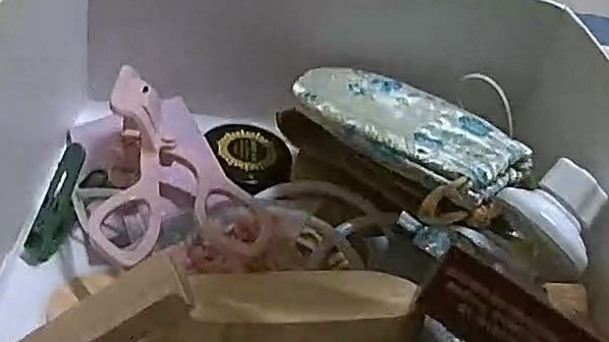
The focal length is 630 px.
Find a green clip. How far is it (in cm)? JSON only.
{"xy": [52, 224], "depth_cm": 24.8}
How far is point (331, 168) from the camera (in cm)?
26.6
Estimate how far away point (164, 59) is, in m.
0.32
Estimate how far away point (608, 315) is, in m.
0.21
